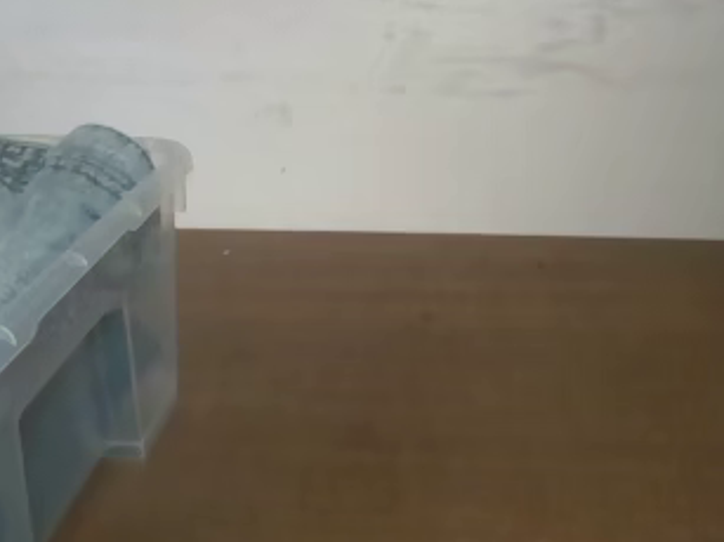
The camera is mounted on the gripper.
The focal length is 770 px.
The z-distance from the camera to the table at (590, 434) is 40.1cm.
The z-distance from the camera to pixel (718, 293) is 54.6cm.
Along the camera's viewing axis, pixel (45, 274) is 25.3cm out.
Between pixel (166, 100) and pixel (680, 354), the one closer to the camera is pixel (680, 354).
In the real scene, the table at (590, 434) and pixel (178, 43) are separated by 40.1cm, point to point.
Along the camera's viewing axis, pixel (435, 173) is 61.2cm out.
